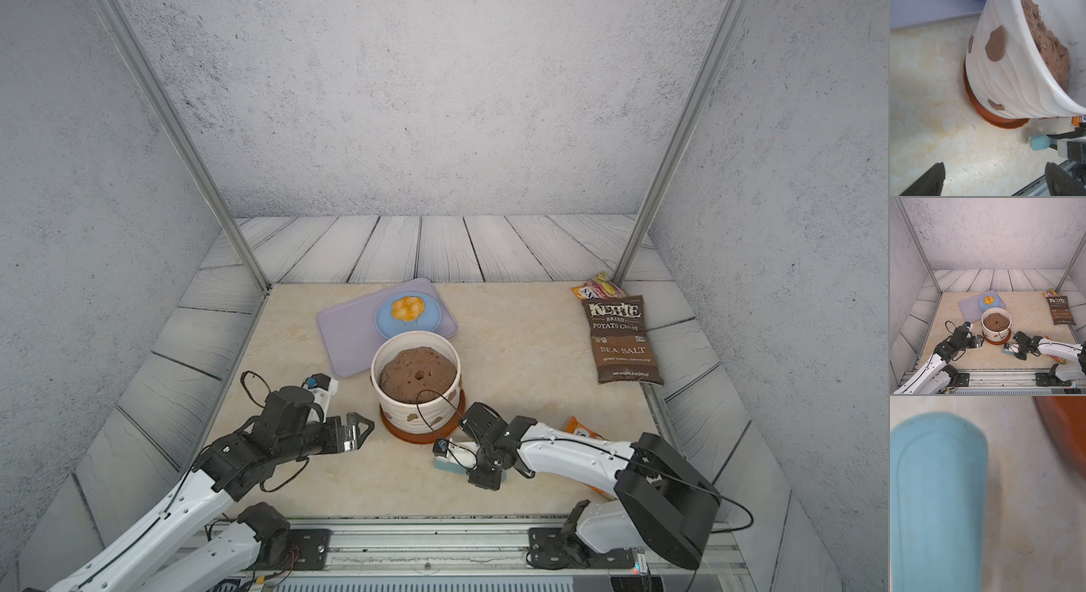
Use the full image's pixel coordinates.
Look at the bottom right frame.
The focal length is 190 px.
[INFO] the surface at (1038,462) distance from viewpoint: 11.0 cm.
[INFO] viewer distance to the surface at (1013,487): 10.7 cm.
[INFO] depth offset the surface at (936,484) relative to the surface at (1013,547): -4.5 cm.
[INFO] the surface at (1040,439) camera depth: 11.0 cm.
